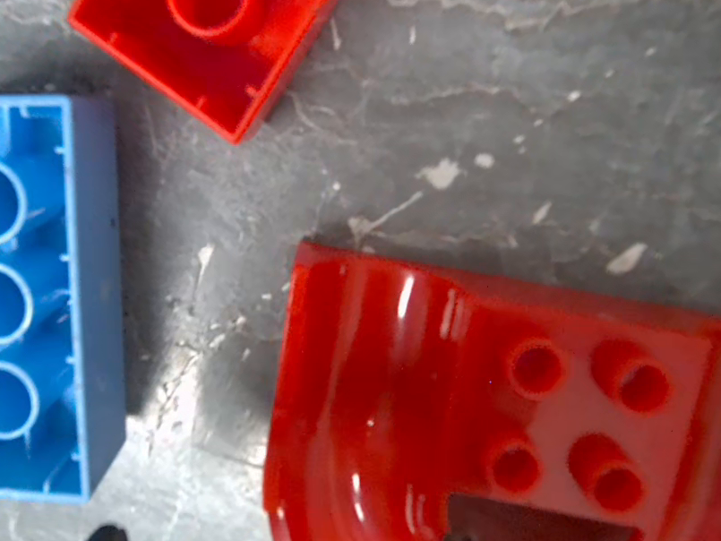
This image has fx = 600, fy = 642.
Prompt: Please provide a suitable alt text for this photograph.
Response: Red and blue plastic toy bricks lie with their hollow sides showing on a worn grey surface.

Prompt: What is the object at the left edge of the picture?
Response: It is a blue plastic toy building brick with its hollow underside showing.

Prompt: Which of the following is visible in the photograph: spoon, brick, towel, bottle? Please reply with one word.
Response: Brick

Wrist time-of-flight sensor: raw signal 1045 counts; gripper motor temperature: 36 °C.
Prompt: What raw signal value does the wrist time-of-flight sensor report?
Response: 1045 counts

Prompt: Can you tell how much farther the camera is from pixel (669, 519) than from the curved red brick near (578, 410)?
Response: 0.9 inches.

